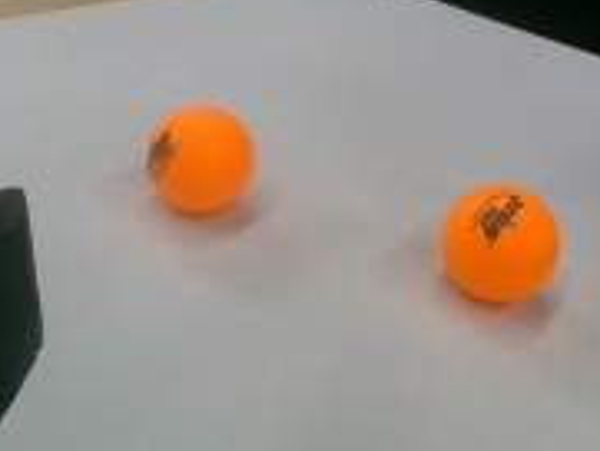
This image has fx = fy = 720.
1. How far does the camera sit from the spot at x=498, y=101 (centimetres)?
40.8 centimetres.
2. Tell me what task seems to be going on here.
A gripper may be about to pick up one of the balls.
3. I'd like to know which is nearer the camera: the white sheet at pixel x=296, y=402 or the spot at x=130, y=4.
The white sheet at pixel x=296, y=402.
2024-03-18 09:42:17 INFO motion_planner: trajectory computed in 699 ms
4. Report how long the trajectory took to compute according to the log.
The trajectory took 699 ms to compute.
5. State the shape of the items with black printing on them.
Round, like spheres
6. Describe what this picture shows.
Two orange balls with black printing rest on a pale grey-white surface, with dark objects partly visible at the left edge and top right corner.
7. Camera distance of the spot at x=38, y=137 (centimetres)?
30.2 centimetres.
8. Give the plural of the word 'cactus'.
Cacti or cactuses
